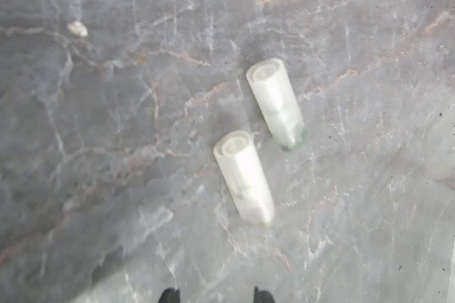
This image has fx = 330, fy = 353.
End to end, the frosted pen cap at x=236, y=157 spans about 0.04 m.
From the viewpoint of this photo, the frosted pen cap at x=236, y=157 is 0.12 m away.
